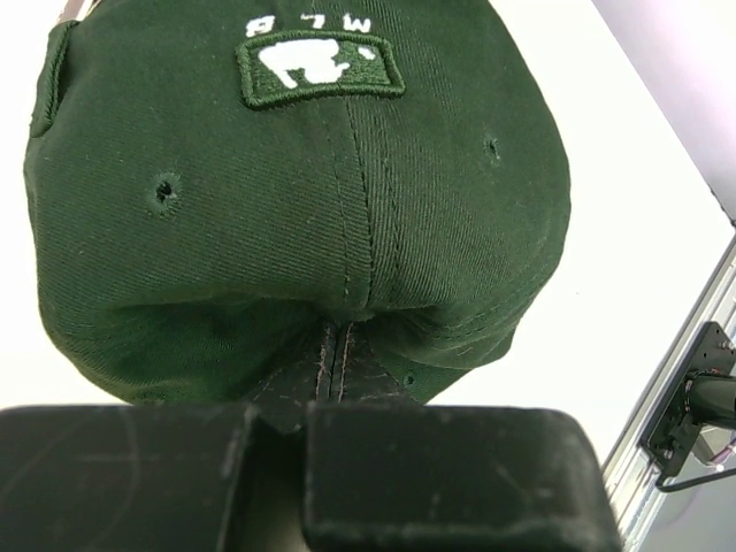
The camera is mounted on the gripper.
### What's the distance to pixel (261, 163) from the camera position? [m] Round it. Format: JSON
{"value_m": 0.08}

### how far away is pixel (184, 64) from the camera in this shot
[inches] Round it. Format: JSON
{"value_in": 4}

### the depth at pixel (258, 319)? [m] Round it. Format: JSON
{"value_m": 0.11}

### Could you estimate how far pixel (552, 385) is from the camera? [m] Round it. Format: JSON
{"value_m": 0.47}

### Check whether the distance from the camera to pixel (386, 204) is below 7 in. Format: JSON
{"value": true}

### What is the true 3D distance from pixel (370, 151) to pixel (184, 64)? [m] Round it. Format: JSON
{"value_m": 0.04}

